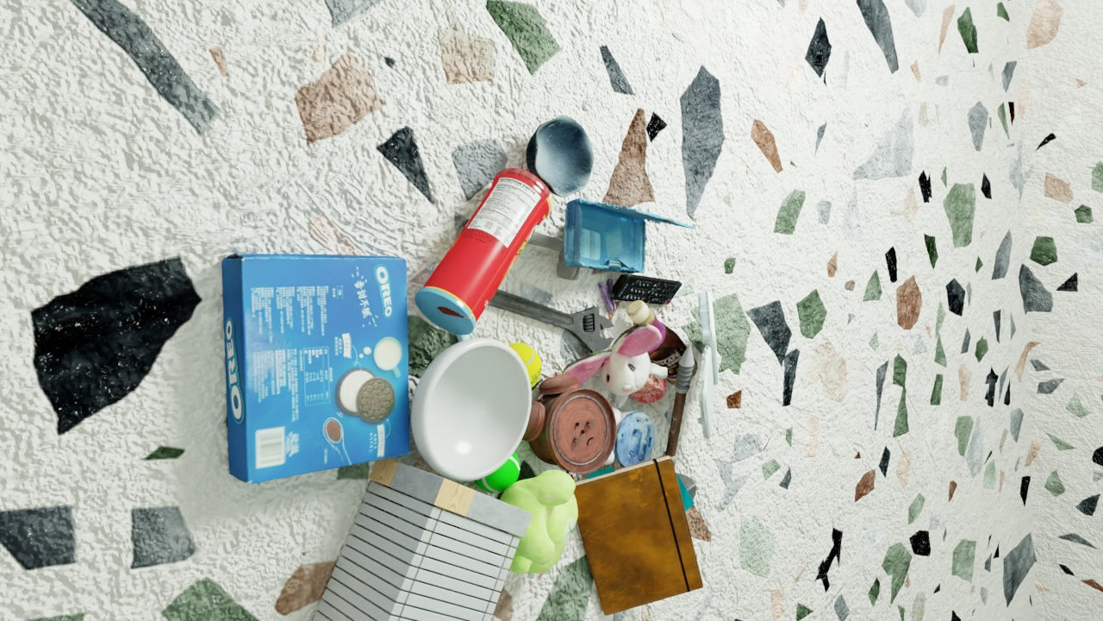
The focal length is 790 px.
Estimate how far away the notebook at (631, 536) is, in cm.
120.5
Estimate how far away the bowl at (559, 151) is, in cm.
109.5
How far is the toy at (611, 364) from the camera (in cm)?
119.2
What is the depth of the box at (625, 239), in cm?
112.4
